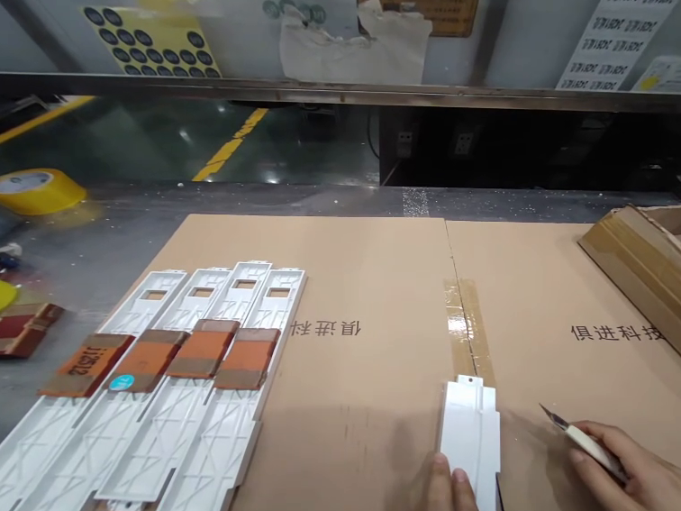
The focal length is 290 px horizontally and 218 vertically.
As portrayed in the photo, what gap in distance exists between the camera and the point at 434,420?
0.25 m

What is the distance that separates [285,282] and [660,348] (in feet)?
1.61

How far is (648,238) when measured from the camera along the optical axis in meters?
0.30

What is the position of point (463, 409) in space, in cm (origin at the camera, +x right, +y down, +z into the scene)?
(11.9, 19.9, 24.1)

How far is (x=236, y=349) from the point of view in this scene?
0.33 metres

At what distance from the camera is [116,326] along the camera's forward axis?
0.40 metres

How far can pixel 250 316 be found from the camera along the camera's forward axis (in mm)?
373

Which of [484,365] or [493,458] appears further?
[484,365]

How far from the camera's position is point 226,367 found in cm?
30.7

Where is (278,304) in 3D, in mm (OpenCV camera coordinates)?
(-76, 87, 386)

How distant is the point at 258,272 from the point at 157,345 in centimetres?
15.8

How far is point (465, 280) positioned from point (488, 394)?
0.634ft

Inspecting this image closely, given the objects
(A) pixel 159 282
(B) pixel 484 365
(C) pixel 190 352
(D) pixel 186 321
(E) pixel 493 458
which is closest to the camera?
(E) pixel 493 458

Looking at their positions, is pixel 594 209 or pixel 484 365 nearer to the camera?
pixel 484 365

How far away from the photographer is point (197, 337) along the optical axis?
1.130 ft

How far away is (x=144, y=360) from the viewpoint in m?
0.33

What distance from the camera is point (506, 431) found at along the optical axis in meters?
0.23

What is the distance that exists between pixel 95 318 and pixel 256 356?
24.9cm

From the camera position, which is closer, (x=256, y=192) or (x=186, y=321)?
(x=186, y=321)

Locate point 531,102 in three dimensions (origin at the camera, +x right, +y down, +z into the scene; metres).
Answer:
(0.291, -0.304, 0.423)

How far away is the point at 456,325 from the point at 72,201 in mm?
734

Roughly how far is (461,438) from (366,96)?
59.9cm

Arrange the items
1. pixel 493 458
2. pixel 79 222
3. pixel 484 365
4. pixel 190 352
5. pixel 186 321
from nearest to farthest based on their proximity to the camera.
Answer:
pixel 493 458, pixel 484 365, pixel 190 352, pixel 186 321, pixel 79 222
